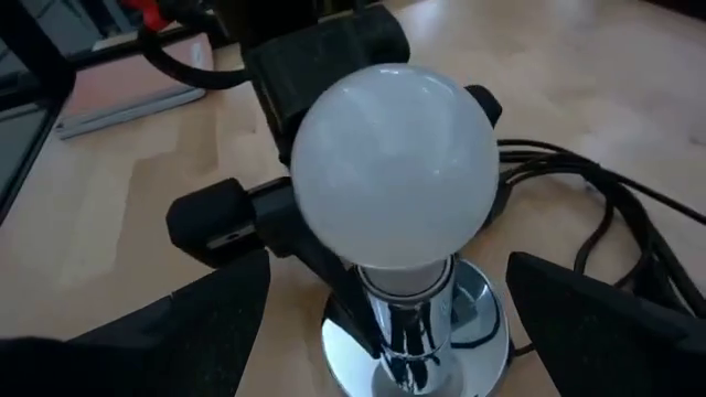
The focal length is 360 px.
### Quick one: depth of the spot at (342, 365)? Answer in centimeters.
19.4 cm.

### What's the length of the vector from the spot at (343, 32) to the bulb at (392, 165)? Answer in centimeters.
They're about 9.4 cm apart.

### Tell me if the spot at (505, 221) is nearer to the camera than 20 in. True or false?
True.

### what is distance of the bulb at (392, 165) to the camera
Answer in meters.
0.090 m.

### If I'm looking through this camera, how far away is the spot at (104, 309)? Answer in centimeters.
It's 25.3 cm away.

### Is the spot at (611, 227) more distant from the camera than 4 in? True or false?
True.

